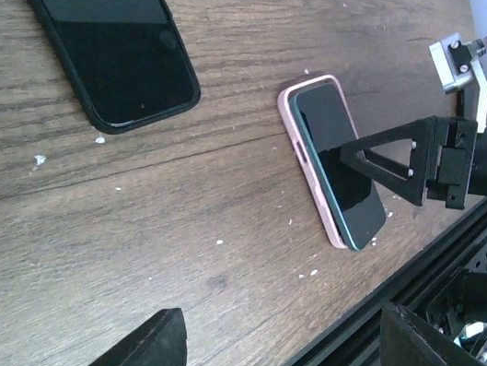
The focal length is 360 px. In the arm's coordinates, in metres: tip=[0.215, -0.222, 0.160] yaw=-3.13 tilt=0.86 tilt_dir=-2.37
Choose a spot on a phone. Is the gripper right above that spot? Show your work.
Phone: at (108, 23)
Where the gripper would land: (115, 280)
Gap right in the picture ≈ -0.015 m
Gap up in the picture ≈ 0.150 m
Picture right, in the arm's axes = (cos(yaw), sin(yaw)) = (cos(-3.13), sin(-3.13)) = (-1.000, -0.012)
Picture up, in the arm's axes = (-sin(yaw), cos(yaw)) = (0.012, -1.000)
Move = gap right × picture right + gap up × picture up = -0.015 × (-1.000, -0.012) + 0.150 × (0.012, -1.000) = (0.017, -0.150) m
Goal = tip + move = (0.215, -0.222) + (0.017, -0.150) = (0.232, -0.372) m
Distance to move = √(0.017² + (-0.150)²) = 0.151 m
Lined up (within 0.02 m)? 0.151 ≥ 0.02, so no
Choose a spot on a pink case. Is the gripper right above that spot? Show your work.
Pink case: at (320, 202)
Where the gripper would land: (115, 280)
Gap right in the picture ≈ 0.167 m
Gap up in the picture ≈ 0.056 m
Picture right, in the arm's axes = (cos(yaw), sin(yaw)) = (cos(-3.13), sin(-3.13)) = (-1.000, -0.012)
Picture up, in the arm's axes = (-sin(yaw), cos(yaw)) = (0.012, -1.000)
Move = gap right × picture right + gap up × picture up = 0.167 × (-1.000, -0.012) + 0.056 × (0.012, -1.000) = (-0.166, -0.058) m
Goal = tip + move = (0.215, -0.222) + (-0.166, -0.058) = (0.049, -0.280) m
Distance to move = √((-0.166)² + (-0.058)²) = 0.176 m
Lined up (within 0.02 m)? 0.176 ≥ 0.02, so no
